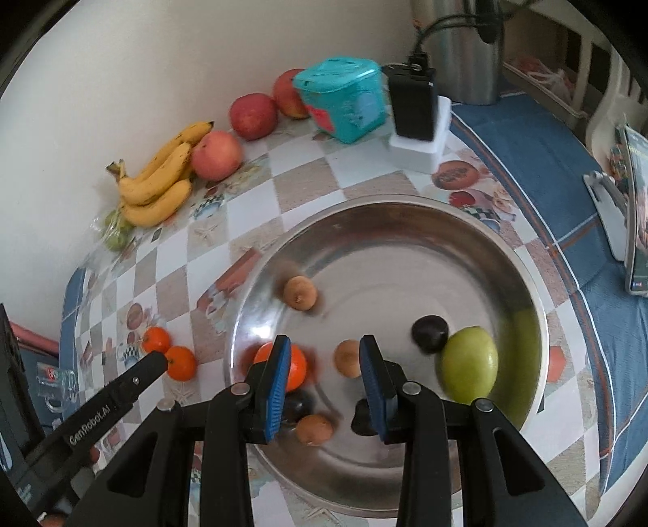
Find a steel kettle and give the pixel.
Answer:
(466, 53)

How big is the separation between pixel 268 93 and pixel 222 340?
381 millimetres

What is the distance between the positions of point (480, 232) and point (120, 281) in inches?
19.54

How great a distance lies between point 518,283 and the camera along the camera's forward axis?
0.426 feet

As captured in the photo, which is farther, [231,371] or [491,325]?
[231,371]

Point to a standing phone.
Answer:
(636, 211)

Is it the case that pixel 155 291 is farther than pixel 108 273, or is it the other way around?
pixel 108 273

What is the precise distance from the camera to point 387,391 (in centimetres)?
7.4

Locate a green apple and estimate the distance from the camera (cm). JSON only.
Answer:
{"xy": [470, 365], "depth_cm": 12.1}

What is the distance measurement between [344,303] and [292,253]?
2.24 inches

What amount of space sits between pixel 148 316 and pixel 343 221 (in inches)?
10.94

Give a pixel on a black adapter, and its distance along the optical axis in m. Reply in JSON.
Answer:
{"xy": [415, 110], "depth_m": 0.161}

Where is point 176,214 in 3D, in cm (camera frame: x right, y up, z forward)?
(-22.3, 9.8, 32.3)

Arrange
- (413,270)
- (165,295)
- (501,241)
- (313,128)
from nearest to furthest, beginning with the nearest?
(501,241), (413,270), (165,295), (313,128)

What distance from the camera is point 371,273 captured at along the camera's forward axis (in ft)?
0.644

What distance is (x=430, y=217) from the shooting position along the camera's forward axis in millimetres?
170

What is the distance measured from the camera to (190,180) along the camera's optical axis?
0.334m

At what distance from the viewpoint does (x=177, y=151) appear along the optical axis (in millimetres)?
277

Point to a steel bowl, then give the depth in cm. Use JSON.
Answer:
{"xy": [405, 203], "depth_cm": 17.3}

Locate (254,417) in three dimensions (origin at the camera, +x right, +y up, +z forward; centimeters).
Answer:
(-2.1, -4.3, 6.6)

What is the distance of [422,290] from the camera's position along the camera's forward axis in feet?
0.588

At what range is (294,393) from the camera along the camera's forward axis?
0.170m
